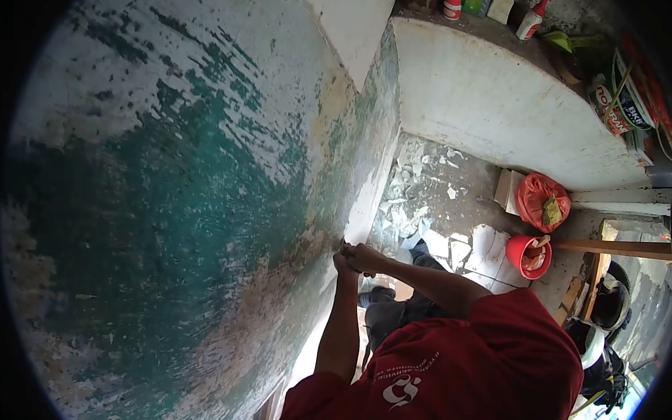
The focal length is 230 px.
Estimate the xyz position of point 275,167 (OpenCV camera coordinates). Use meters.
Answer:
(-0.068, -0.049, 0.248)

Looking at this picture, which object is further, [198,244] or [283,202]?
[283,202]

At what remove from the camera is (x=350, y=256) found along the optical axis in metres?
0.58

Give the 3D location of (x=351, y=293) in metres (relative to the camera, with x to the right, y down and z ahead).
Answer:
(0.037, 0.200, 0.517)

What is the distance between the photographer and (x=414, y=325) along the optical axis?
0.43 m

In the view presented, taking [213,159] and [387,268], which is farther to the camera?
[387,268]

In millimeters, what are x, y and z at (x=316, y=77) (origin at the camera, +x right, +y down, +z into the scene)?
(-26, -168, 250)

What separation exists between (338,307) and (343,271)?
0.355ft

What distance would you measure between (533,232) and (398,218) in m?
0.94

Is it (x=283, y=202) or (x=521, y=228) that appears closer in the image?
(x=283, y=202)

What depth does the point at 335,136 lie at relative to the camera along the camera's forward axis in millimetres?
380

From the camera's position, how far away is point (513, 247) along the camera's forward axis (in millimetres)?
1023

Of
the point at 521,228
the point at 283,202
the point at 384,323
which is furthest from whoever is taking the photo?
the point at 521,228

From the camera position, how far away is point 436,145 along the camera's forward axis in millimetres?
1211

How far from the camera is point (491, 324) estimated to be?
218 mm

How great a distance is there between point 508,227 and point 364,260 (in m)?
1.20

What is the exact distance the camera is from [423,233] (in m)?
1.29

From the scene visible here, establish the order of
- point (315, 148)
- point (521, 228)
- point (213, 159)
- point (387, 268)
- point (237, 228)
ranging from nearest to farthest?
point (213, 159), point (237, 228), point (315, 148), point (387, 268), point (521, 228)

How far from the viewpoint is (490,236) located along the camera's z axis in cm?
117.6

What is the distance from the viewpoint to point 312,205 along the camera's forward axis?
0.39m

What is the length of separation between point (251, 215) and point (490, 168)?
1.42 meters

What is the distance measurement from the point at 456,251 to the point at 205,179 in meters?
1.40

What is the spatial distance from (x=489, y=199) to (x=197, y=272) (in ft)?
4.84
